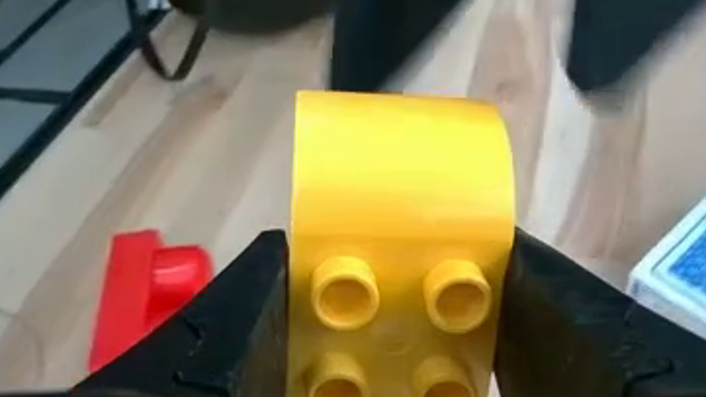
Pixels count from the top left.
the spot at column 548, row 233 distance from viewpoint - 26.4cm
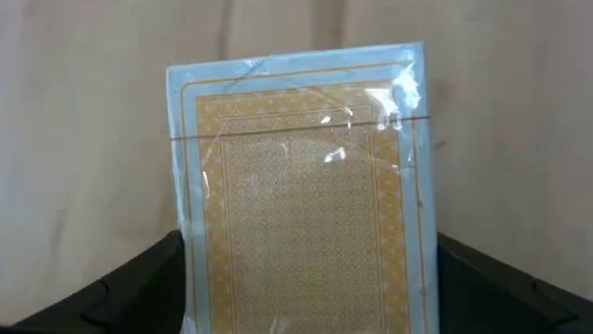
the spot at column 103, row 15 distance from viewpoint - 14.3cm
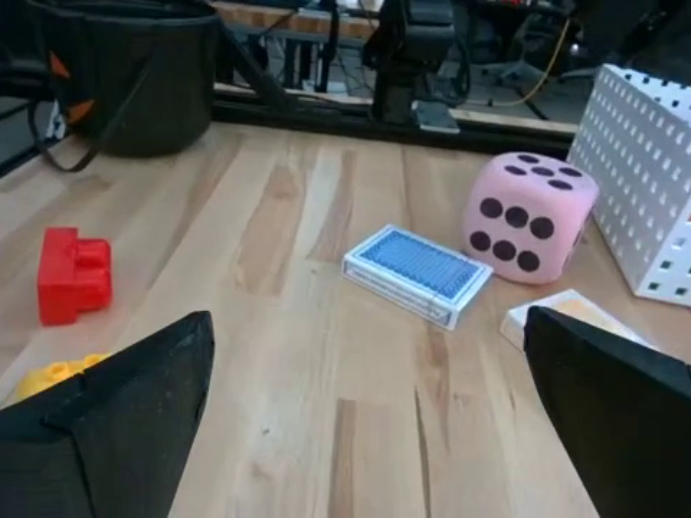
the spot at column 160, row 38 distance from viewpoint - 40.3cm
